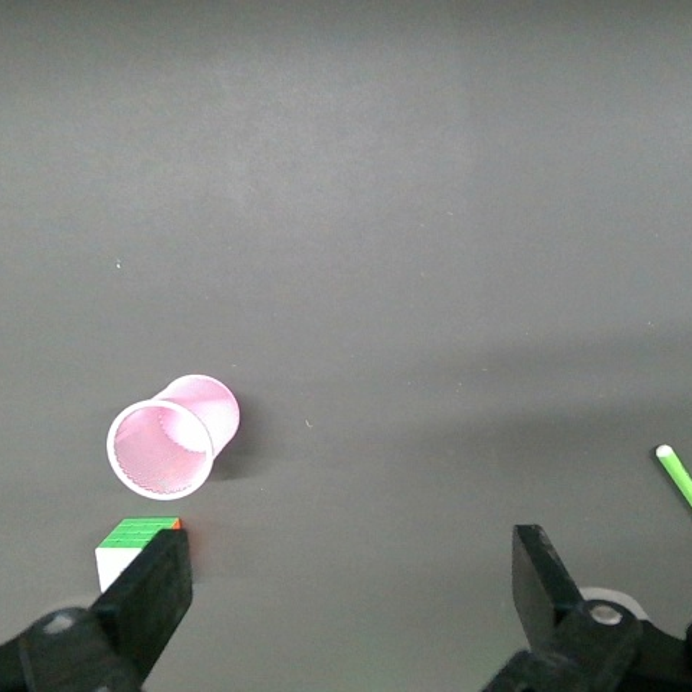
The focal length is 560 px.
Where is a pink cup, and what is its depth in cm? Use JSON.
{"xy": [167, 438], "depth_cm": 55.3}
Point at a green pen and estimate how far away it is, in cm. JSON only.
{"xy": [666, 454], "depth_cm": 55.0}
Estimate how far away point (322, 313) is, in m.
0.54
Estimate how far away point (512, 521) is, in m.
0.58
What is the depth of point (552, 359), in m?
0.54
